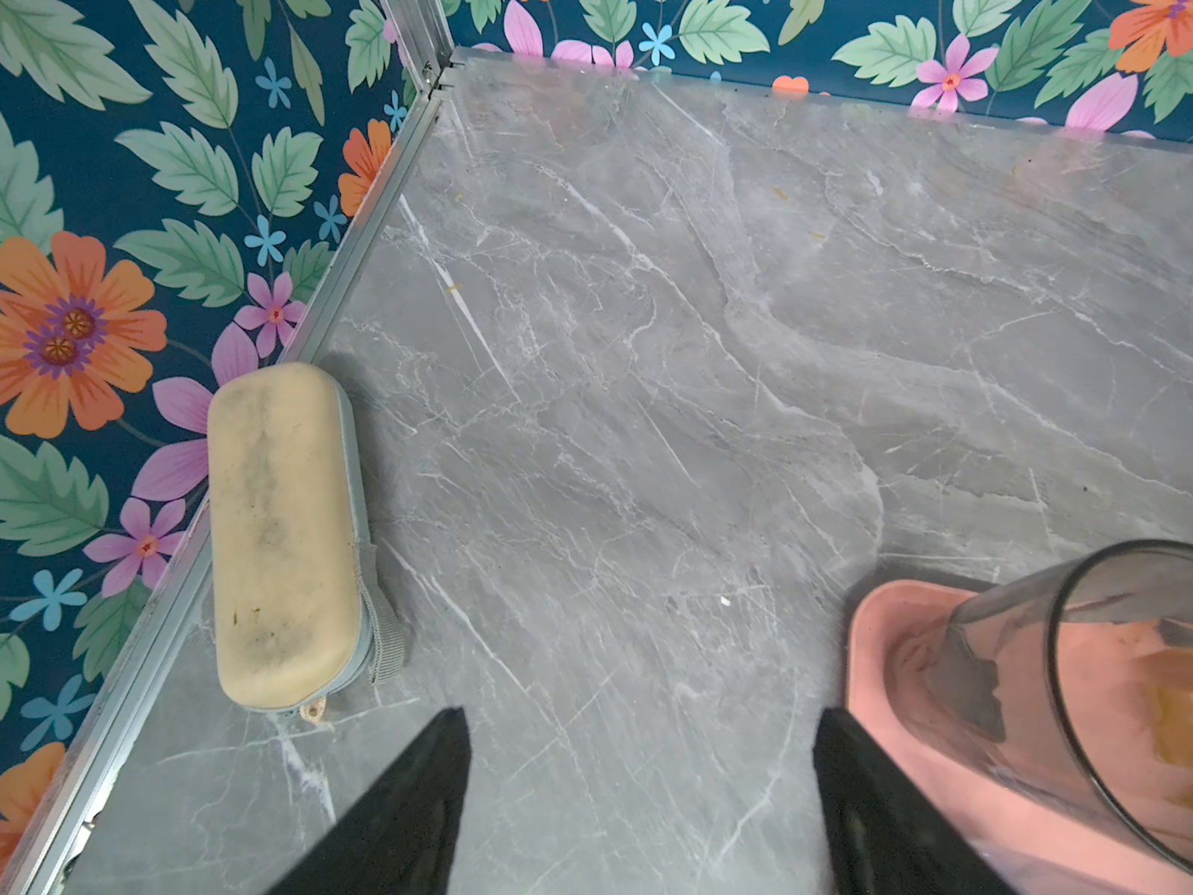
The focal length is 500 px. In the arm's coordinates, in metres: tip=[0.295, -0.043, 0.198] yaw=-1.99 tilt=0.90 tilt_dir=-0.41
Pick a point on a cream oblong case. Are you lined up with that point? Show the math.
Cream oblong case: pixel (304, 620)
Going straight down, the gripper lands at: (644, 715)
Gap right in the picture ~ -0.164 m
Gap up in the picture ~ 0.042 m
Picture right, in the arm's axes = (cos(yaw), sin(yaw)) = (cos(-1.99), sin(-1.99)) = (-0.407, -0.913)
Picture up, in the arm's axes = (-sin(yaw), cos(yaw)) = (0.913, -0.407)
Move = gap right * picture right + gap up * picture up = -0.164 * (-0.407, -0.913) + 0.042 * (0.913, -0.407) = (0.105, 0.133) m
New position = tip + move = (0.295, -0.043) + (0.105, 0.133) = (0.400, 0.090) m
Length of the move = sqrt(0.105**2 + 0.133**2) = 0.169 m
Lined up (within 0.02 m)? 0.169 >= 0.02, so no
